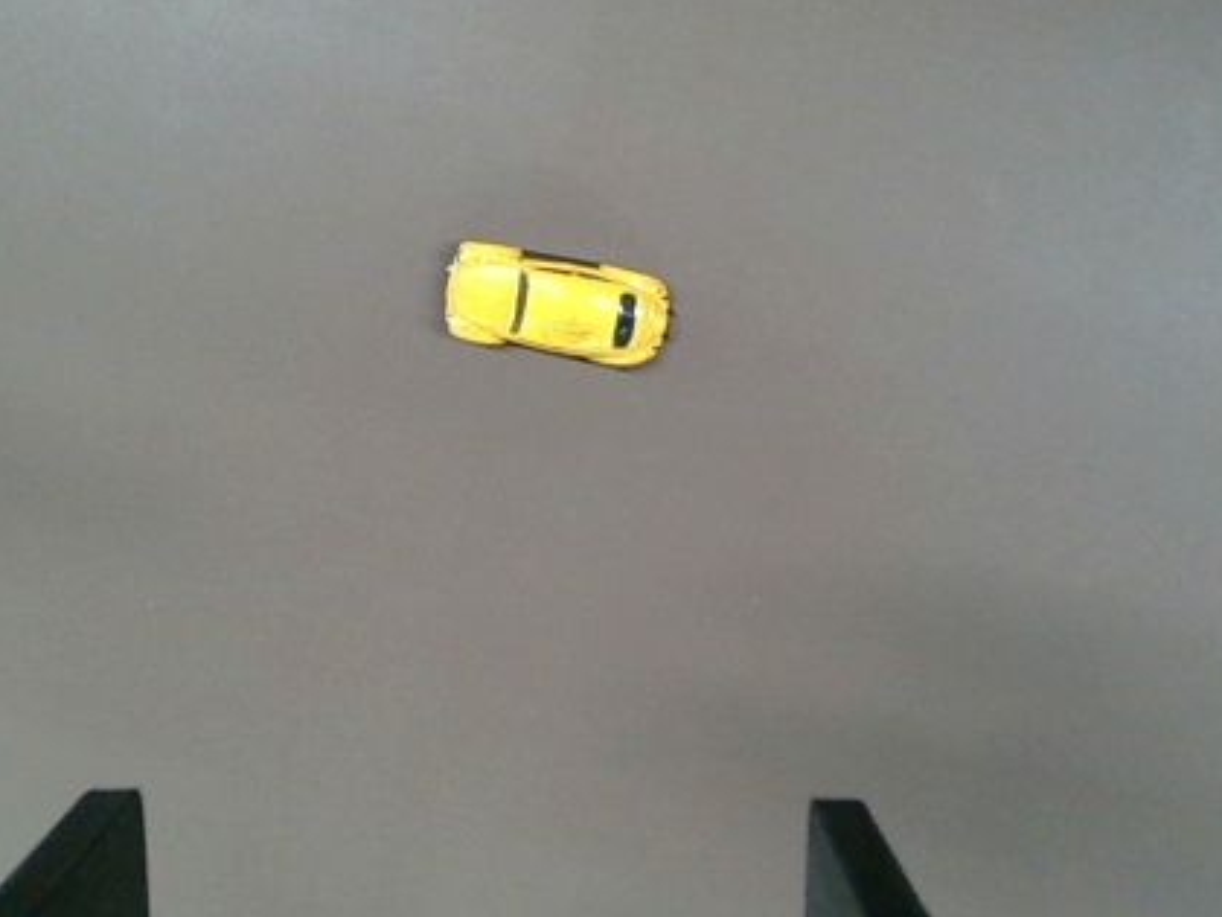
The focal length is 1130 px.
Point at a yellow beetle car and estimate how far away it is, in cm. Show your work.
Pixel: (554, 304)
Endpoints: (447, 287), (671, 325)
Span in pixels = √((671 - 447)² + (325 - 287)²) = 227 px
Physical span ≈ 10.9 cm
Distance = focal length × physical span / span in pixels = 1130 × 10.9 / 227 = 54.3 cm
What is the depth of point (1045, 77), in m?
0.53
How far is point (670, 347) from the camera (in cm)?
56.0
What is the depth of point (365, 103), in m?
0.55
